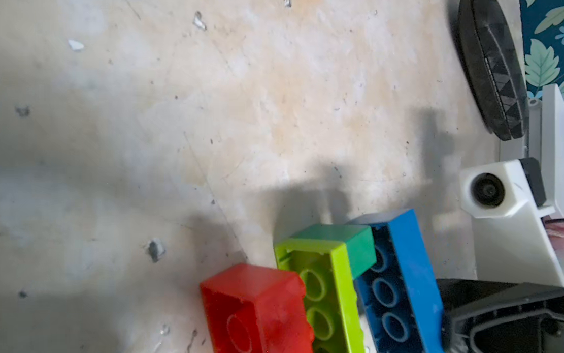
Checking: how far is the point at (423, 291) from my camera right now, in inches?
The camera is 6.0 inches from the point at (423, 291).
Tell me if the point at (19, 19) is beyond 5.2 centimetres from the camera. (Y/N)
Y.
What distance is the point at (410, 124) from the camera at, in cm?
Roughly 24.9 centimetres.
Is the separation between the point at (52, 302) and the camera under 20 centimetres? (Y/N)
Y.
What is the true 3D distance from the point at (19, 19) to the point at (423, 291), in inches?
6.8 inches or so.
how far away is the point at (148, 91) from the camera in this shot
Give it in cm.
About 11.5 centimetres from the camera.
